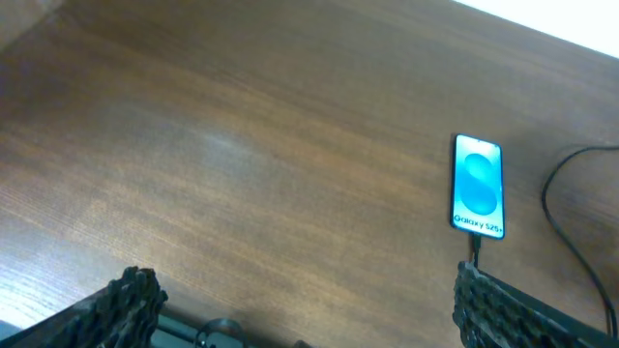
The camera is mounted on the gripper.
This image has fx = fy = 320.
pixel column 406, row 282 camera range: 15.3 in
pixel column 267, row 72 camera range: 19.9 in
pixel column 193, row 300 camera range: 13.7 in
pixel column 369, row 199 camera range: 17.0 in
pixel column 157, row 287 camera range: 3.7 in
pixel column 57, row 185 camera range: 15.0 in
